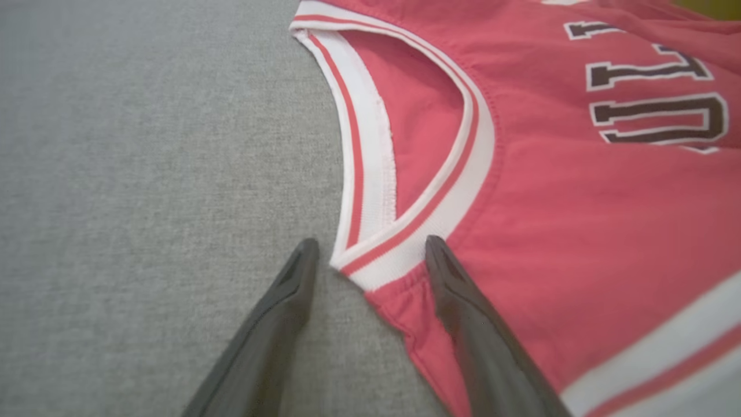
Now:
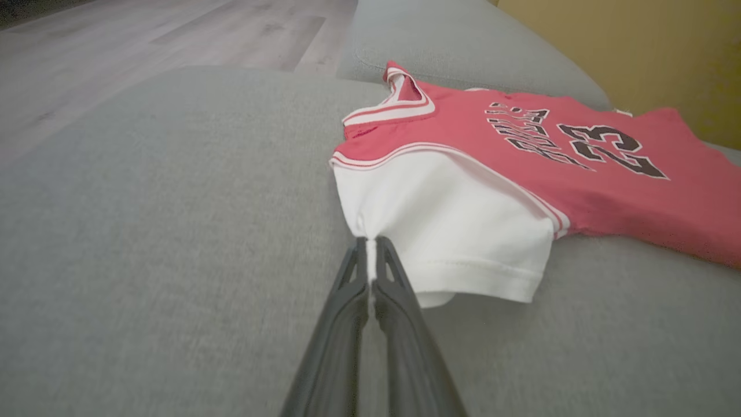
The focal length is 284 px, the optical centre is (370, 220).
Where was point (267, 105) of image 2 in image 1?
[78, 25]
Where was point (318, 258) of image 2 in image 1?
[106, 232]
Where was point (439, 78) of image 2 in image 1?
out of view
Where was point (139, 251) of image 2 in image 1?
out of view
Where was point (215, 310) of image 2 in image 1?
out of view
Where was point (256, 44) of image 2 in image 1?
out of view
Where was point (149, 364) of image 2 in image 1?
out of view
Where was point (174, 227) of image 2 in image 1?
out of view
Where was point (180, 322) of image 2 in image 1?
out of view
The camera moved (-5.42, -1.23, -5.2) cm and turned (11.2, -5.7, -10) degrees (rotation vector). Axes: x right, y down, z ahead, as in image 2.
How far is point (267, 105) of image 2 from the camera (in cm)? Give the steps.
Same point in image 1: (78, 25)
Lens distortion: too large to triangulate
Depth by eye ≈ 26.5 cm
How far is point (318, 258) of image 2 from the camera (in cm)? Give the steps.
Same point in image 1: (106, 232)
Lens distortion: too large to triangulate
Depth by eye ≈ 15.4 cm
